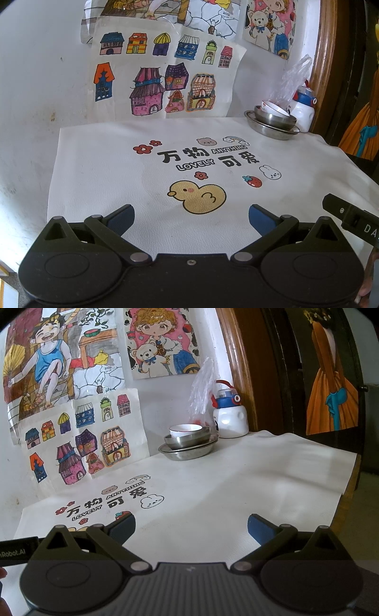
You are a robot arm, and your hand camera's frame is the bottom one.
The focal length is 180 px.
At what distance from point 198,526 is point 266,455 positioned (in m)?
0.24

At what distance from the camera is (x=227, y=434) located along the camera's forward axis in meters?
0.54

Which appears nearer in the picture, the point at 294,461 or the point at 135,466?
the point at 294,461

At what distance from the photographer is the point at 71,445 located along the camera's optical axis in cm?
39.4

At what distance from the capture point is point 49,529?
0.23 m

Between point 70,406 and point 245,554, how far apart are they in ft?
1.65

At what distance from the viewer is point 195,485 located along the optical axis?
0.30m

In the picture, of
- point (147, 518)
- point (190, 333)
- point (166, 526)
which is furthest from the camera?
point (190, 333)

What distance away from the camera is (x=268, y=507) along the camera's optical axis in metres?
0.21

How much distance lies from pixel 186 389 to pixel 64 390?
15.41 inches

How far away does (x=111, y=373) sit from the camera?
0.40 m

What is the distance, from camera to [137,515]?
0.25 meters

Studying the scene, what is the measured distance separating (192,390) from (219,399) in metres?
0.09

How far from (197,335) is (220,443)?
1.425 feet

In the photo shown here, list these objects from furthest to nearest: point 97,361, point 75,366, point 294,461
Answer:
1. point 97,361
2. point 75,366
3. point 294,461

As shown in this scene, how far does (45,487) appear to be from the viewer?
36.6 cm

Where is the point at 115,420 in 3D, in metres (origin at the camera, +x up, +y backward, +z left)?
(0.150, -0.453, 0.218)

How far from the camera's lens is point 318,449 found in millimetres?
333

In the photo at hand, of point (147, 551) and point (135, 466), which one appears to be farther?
point (135, 466)

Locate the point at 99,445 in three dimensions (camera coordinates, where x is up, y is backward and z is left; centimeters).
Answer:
(7.7, -44.0, 26.1)

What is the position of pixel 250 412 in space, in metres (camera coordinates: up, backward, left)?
(0.214, -0.575, -0.210)

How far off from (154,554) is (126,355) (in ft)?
1.71
